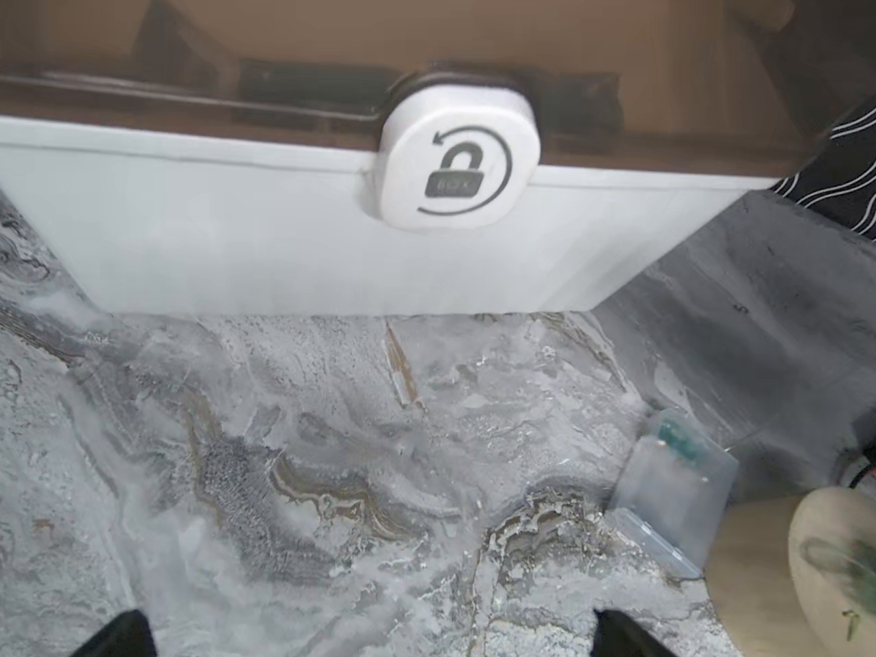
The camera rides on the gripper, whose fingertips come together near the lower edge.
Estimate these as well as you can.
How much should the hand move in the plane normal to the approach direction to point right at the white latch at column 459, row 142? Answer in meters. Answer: right: 0.026 meters and up: 0.086 meters
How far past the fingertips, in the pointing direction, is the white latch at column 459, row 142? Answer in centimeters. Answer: 9.2 centimeters
